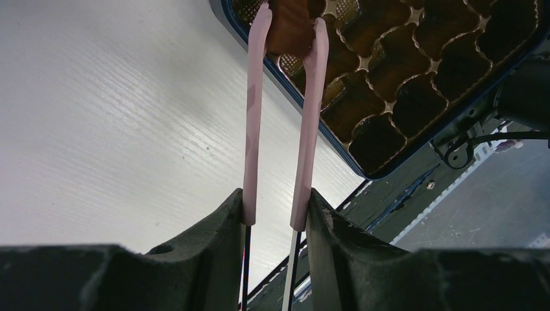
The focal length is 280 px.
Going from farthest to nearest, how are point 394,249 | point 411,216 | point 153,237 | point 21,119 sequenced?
point 411,216 → point 153,237 → point 21,119 → point 394,249

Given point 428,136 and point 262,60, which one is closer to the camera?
point 262,60

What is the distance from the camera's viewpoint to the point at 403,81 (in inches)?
8.18

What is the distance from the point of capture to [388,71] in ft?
0.718

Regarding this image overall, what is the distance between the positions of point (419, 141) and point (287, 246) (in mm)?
180

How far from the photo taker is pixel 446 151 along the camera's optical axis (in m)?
0.313

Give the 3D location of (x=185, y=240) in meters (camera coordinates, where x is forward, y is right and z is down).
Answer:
(0.079, -0.026, 0.024)

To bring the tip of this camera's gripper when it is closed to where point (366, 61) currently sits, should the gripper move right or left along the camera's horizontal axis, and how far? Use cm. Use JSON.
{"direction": "right", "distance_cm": 5.7}

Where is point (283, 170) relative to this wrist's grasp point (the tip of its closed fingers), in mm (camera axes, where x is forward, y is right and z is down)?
(113, 5, -5)

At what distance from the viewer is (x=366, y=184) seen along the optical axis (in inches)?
12.24

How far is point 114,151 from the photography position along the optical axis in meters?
0.203

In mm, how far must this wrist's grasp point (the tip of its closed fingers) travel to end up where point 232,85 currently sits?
98

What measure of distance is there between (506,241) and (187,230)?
61.7 centimetres

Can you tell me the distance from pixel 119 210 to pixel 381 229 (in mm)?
294

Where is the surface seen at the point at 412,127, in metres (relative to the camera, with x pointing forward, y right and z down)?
(0.228, 0.108, -0.023)

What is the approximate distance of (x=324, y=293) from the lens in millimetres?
82

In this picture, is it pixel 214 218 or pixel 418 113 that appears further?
pixel 418 113

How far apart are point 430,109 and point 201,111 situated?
7.20 inches

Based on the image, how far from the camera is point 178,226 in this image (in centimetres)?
25.4

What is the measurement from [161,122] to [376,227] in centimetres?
27.9

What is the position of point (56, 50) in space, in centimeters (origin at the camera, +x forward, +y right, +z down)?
(16.4, -13.1, -6.2)

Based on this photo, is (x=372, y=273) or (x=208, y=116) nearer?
(x=372, y=273)

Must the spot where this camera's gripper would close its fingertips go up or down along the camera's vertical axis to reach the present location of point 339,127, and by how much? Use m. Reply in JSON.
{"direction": "up", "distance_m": 0.041}

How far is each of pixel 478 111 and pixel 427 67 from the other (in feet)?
0.486

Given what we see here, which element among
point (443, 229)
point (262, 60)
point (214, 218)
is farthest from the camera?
point (443, 229)

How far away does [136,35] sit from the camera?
17.3 centimetres

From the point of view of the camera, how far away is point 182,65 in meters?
0.190
